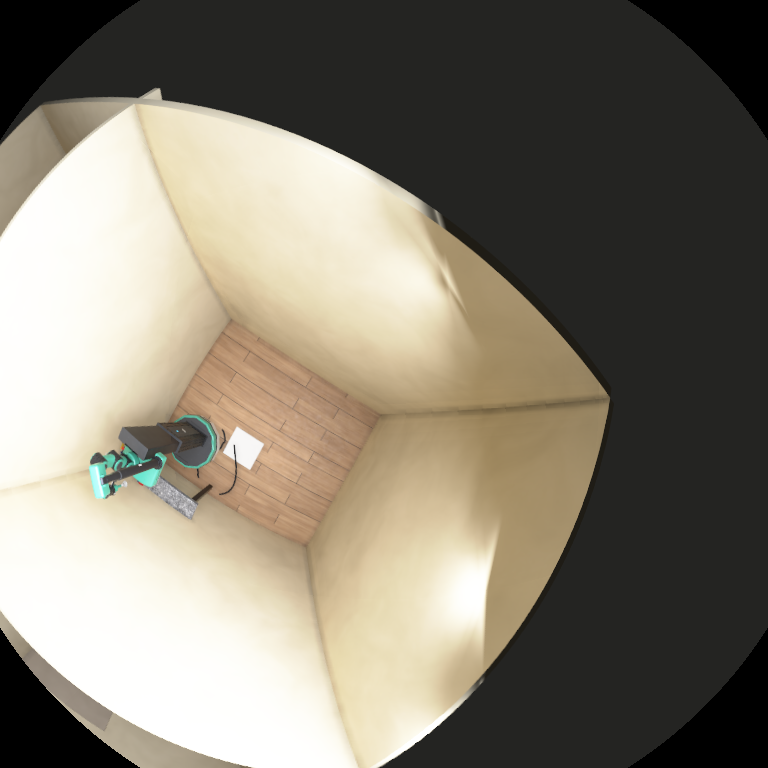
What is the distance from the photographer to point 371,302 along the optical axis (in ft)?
3.40

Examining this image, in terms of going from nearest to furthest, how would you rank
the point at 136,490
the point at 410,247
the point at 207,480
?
the point at 410,247 → the point at 136,490 → the point at 207,480

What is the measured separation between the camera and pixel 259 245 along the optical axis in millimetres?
1012

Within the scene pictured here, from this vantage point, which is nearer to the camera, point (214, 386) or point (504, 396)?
point (504, 396)

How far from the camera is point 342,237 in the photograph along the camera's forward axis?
755 millimetres

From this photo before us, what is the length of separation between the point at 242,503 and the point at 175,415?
1.23 metres

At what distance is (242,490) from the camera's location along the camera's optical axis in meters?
2.57

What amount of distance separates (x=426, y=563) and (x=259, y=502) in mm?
2257

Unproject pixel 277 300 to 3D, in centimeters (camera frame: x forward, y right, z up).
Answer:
(152.1, -64.4, 50.5)

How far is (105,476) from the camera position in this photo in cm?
71.6

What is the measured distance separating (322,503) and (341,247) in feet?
9.04

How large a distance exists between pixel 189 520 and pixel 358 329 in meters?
2.13

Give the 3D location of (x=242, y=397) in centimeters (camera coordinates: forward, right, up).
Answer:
(270.0, -153.3, -14.6)

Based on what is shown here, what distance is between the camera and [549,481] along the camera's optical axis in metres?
0.79

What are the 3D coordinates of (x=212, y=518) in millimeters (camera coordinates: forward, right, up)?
(2027, -1625, -1275)

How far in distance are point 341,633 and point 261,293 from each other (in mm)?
2155

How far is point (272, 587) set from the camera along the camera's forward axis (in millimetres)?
1585

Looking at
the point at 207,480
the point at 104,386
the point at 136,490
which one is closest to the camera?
the point at 104,386

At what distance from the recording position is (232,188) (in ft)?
2.30

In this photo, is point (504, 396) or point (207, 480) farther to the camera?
point (207, 480)

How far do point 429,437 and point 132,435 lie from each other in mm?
1953

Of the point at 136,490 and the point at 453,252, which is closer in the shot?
the point at 453,252

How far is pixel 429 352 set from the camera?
1.17m
